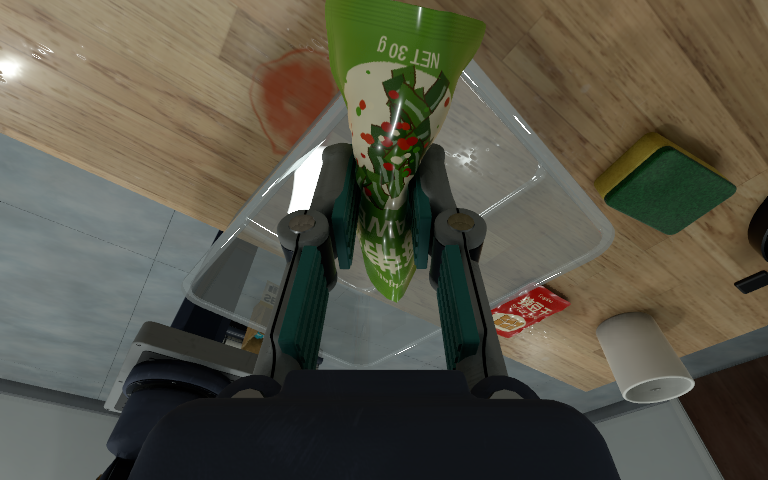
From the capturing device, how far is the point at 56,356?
2.518m

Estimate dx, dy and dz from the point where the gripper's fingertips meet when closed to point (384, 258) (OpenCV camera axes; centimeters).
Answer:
(0.0, 2.5, 0.1)

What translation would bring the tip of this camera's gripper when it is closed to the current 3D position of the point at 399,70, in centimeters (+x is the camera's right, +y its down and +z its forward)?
(0.4, -2.7, -4.0)

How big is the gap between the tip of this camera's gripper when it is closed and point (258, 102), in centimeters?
21.4

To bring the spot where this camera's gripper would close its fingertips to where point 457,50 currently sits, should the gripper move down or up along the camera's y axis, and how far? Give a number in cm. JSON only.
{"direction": "up", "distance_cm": 3.5}

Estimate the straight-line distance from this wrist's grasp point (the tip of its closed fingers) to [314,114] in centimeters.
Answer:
19.8

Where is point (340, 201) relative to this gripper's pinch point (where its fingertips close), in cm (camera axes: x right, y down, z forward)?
(-1.3, 0.6, -2.3)

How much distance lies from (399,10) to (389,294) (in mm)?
105

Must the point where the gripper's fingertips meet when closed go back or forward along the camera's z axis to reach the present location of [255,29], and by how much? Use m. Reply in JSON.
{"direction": "forward", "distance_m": 0.124}

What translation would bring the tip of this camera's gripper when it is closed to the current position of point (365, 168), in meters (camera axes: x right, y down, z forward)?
(-0.006, -0.005, -0.020)

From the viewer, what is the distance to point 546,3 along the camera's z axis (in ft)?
0.806

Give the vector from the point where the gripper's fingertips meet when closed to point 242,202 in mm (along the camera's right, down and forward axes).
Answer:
(-146, -21, 236)

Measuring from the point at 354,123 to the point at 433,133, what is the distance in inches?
0.97

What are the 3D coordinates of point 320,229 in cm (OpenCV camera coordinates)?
(-1.8, -0.3, 10.2)

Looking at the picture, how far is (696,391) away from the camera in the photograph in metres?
2.567

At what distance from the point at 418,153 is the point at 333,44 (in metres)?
0.047

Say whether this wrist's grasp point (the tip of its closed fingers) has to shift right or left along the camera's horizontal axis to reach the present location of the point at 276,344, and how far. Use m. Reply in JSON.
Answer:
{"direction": "left", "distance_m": 0.024}

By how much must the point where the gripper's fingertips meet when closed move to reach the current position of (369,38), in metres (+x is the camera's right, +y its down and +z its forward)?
(-0.004, -0.037, -0.036)

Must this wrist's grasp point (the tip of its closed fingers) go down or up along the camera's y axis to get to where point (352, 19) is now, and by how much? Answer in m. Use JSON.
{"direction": "up", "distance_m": 0.044}

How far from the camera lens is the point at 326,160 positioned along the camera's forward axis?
13.0 centimetres
